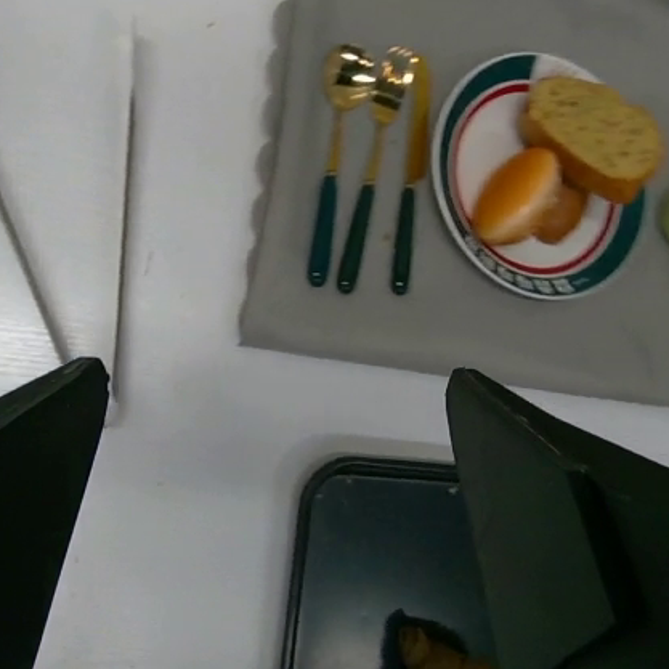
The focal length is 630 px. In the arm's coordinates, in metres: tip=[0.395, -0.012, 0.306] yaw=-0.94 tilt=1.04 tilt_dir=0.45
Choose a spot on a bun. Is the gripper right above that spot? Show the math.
Bun: at (515, 191)
Spot straight below the gripper: (166, 384)
Offset right in the image ≈ 0.238 m
Offset up in the image ≈ 0.142 m
Image right, in the arm's axes = (cos(yaw), sin(yaw)) = (cos(-0.94), sin(-0.94)) = (0.590, -0.808)
Image up, in the arm's axes = (-sin(yaw), cos(yaw)) = (0.808, 0.590)
Move = offset right × image right + offset up × image up = 0.238 × (0.590, -0.808) + 0.142 × (0.808, 0.590) = (0.255, -0.109) m
Target = tip + move = (0.395, -0.012) + (0.255, -0.109) = (0.650, -0.121) m
Length of the move = √(0.255² + (-0.109)²) = 0.277 m
Lined up (within 0.02 m)? 0.277 ≥ 0.02, so no
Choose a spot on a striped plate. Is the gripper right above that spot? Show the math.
Striped plate: at (461, 220)
Spot straight below the gripper: (166, 384)
Offset right in the image ≈ 0.212 m
Offset up in the image ≈ 0.125 m
Image right, in the arm's axes = (cos(yaw), sin(yaw)) = (cos(-0.94), sin(-0.94)) = (0.590, -0.808)
Image up, in the arm's axes = (-sin(yaw), cos(yaw)) = (0.808, 0.590)
Move = offset right × image right + offset up × image up = 0.212 × (0.590, -0.808) + 0.125 × (0.808, 0.590) = (0.226, -0.098) m
Target = tip + move = (0.395, -0.012) + (0.226, -0.098) = (0.621, -0.110) m
Length of the move = √(0.226² + (-0.098)²) = 0.246 m
Lined up (within 0.02 m)? 0.246 ≥ 0.02, so no
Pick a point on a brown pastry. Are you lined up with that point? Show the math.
Brown pastry: at (445, 656)
Spot straight below the gripper: (166, 384)
Offset right in the image ≈ 0.195 m
Offset up in the image ≈ -0.187 m
Image right, in the arm's axes = (cos(yaw), sin(yaw)) = (cos(-0.94), sin(-0.94)) = (0.590, -0.808)
Image up, in the arm's axes = (-sin(yaw), cos(yaw)) = (0.808, 0.590)
Move = offset right × image right + offset up × image up = 0.195 × (0.590, -0.808) + (-0.187) × (0.808, 0.590) = (-0.036, -0.268) m
Target = tip + move = (0.395, -0.012) + (-0.036, -0.268) = (0.359, -0.280) m
Length of the move = √((-0.036)² + (-0.268)²) = 0.270 m
Lined up (within 0.02 m)? 0.270 ≥ 0.02, so no
